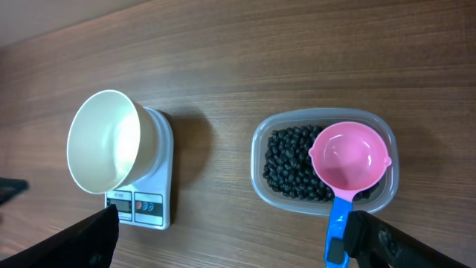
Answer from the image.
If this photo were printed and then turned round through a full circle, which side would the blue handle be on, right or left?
right
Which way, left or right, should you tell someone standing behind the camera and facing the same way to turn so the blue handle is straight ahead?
right
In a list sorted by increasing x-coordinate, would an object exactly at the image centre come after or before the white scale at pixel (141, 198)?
after
